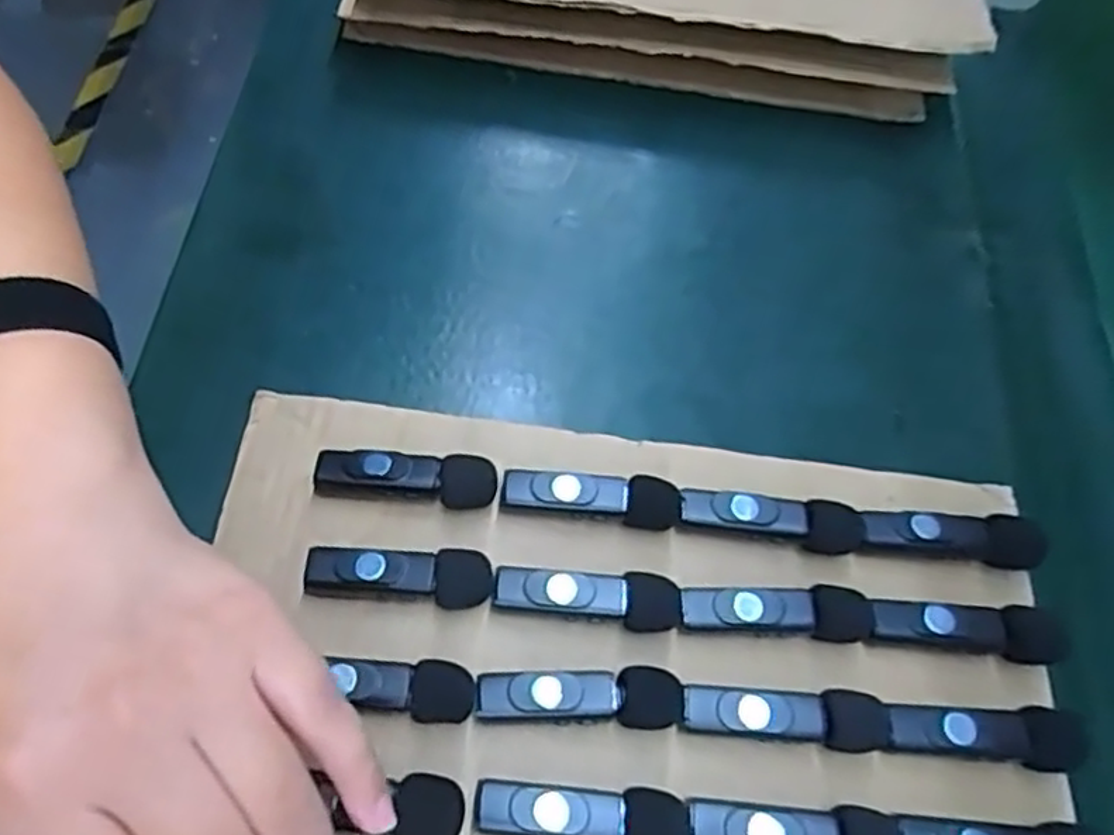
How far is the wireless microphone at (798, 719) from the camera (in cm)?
28.0
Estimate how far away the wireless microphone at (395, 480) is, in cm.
31.6
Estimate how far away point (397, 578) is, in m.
0.289
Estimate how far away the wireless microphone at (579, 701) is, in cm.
28.1
